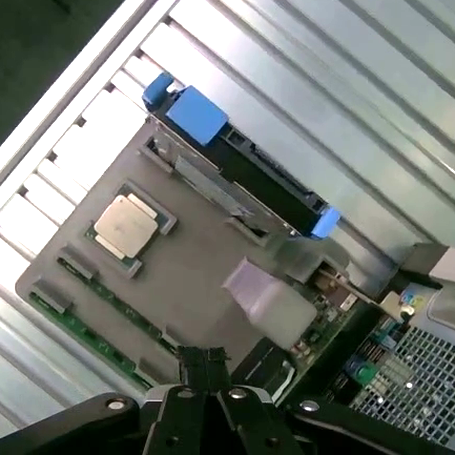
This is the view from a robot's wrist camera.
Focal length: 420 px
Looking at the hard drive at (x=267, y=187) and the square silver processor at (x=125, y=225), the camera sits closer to the hard drive.
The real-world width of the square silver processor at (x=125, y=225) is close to 4.4 centimetres.
